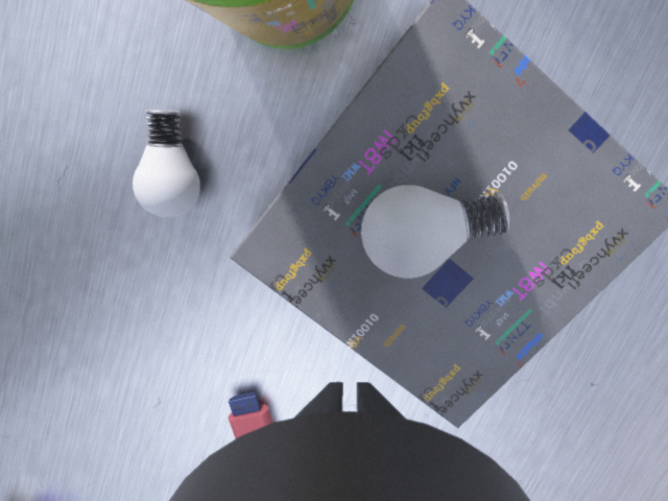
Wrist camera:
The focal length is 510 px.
Operator: Depth check: which is nearer the camera, the plug located at (247, 413) or the bulb located at (426, 228)?
Robot: The bulb.
Operator: Depth of point (119, 291) from the viewer? Spell it out.
Robot: Twenty-four centimetres.
Operator: Quick check: how far is the box located at (458, 146) from the plug located at (247, 413)? Spell it out.
Robot: Sixteen centimetres.
